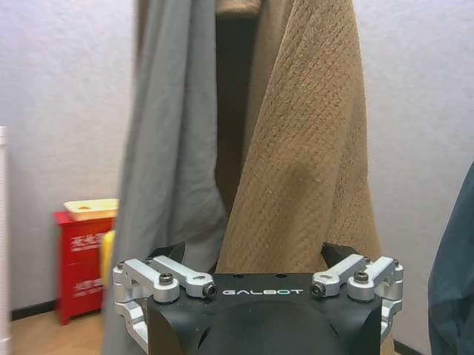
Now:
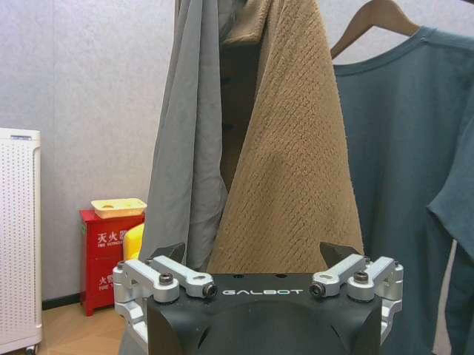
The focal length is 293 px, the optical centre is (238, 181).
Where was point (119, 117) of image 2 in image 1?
[96, 112]
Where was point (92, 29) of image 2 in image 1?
[64, 17]
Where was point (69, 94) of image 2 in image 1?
[40, 87]
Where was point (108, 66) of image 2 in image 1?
[83, 58]
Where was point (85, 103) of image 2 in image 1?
[58, 98]
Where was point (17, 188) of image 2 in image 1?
out of view
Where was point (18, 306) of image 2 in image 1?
out of view
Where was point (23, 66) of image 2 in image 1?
out of view
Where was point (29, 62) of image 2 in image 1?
out of view
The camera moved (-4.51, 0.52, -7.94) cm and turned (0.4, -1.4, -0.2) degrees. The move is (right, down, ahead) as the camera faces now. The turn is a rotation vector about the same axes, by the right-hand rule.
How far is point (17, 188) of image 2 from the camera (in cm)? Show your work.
Match in image 1: out of view, so can't triangulate
Estimated depth: about 109.3 cm
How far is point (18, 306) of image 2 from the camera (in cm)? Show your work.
Match in image 1: out of view, so can't triangulate
Estimated depth: about 111.9 cm
